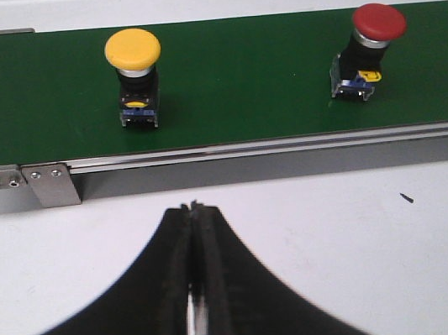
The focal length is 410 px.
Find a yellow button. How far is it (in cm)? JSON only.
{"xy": [133, 49], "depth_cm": 28.4}
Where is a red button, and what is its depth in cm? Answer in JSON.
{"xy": [379, 22], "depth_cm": 31.1}
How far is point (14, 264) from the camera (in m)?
0.341
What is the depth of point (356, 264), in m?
0.345
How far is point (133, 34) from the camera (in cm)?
29.1
